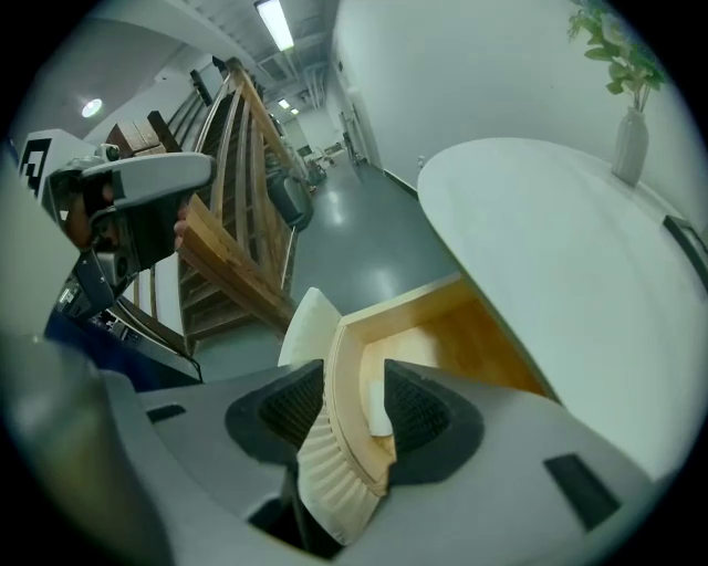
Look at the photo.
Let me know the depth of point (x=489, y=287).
Somewhere near 6.8 centimeters.
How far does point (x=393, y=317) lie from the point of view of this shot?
It's roughly 24.6 centimeters from the lens.
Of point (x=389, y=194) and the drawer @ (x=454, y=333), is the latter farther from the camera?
No
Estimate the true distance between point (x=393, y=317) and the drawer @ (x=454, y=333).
Somewhere around 11.6 centimeters.
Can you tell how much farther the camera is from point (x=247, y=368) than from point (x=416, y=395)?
83.6 centimeters.
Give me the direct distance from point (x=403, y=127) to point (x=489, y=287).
168.8 centimeters
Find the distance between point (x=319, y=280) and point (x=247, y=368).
The distance is about 80.2 centimeters.
